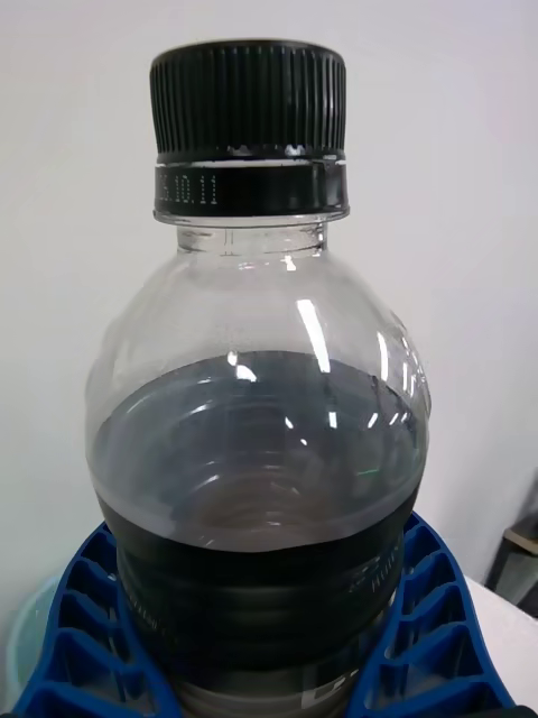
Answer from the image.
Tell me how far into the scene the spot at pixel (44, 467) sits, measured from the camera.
The camera is separated from the spot at pixel (44, 467) by 288 millimetres.
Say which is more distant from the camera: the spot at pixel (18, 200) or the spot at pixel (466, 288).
Ranking the spot at pixel (18, 200) and the spot at pixel (466, 288) by depth, the farther comes out as the spot at pixel (466, 288).
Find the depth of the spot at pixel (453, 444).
The distance between the lens and the spot at pixel (453, 444) is 799 millimetres.
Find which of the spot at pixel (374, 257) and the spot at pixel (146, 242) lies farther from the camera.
From the camera's viewpoint, the farther of the spot at pixel (374, 257) and the spot at pixel (146, 242) is the spot at pixel (374, 257).
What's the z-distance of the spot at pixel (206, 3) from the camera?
The distance from the camera to the spot at pixel (206, 3) is 270 millimetres.
